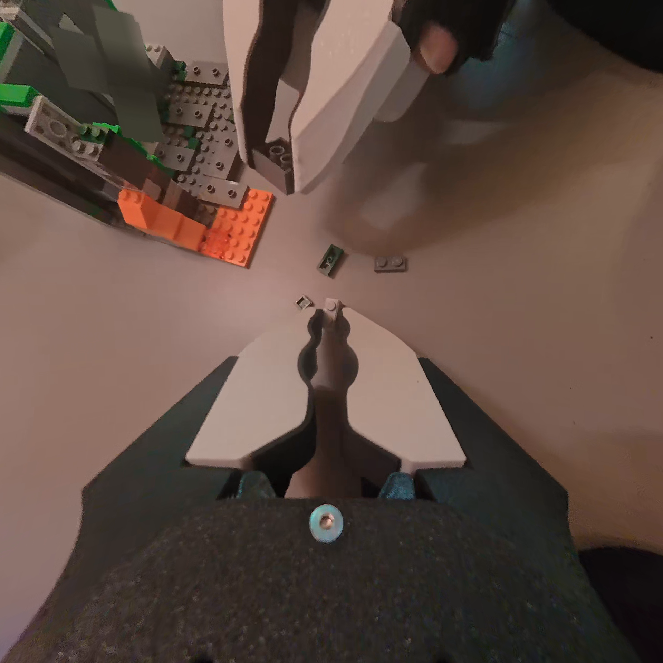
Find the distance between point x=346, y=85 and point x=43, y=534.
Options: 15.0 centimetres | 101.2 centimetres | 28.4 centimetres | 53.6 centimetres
28.4 centimetres
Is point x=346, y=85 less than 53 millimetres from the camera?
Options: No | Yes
No
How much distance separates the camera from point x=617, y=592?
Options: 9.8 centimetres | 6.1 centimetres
9.8 centimetres
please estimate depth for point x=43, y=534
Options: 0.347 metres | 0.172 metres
0.172 metres
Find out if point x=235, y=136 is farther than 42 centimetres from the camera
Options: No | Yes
No
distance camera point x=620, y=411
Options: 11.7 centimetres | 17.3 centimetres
11.7 centimetres
